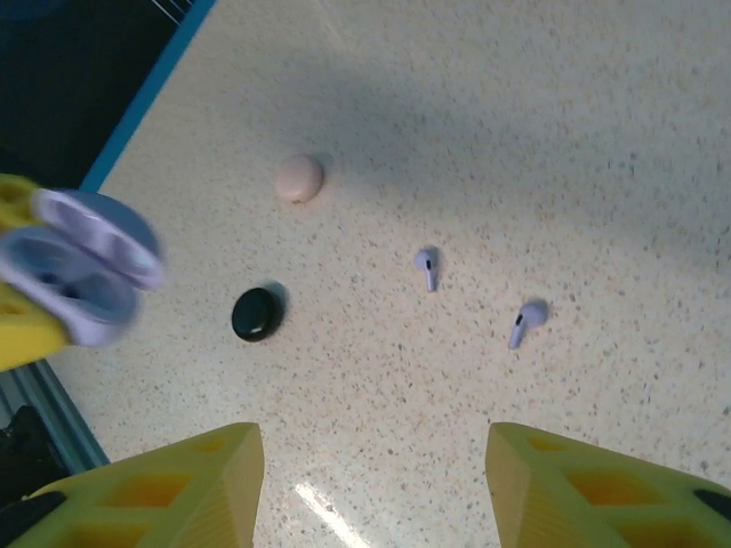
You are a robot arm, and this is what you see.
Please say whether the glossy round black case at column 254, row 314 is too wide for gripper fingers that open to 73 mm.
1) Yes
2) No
2
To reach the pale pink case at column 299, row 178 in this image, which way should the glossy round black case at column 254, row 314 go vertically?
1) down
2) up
2
